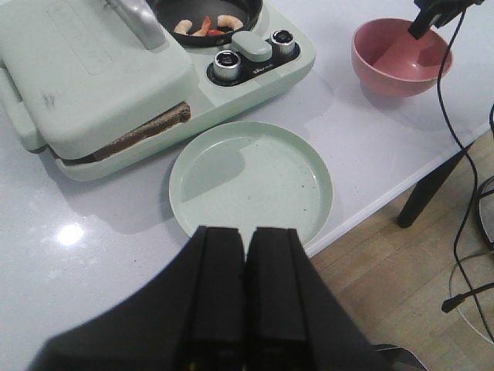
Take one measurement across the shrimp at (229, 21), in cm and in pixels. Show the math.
Physical size ≈ 3.6 cm
Edge pixels: (218, 19), (243, 24)
Apparent size = √((243 − 218)² + (24 − 19)²) = 25 px
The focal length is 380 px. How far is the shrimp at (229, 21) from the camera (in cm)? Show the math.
Distance from the camera = focal length × physical size ÷ apparent size = 380 × 3.6 ÷ 25 = 54.7 cm
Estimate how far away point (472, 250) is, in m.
1.261
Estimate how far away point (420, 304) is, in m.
1.156
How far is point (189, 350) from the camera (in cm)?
7.1
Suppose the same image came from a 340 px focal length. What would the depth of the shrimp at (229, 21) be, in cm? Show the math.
Distance from the camera = focal length × physical size ÷ apparent size = 340 × 3.6 ÷ 25 = 49.0 cm
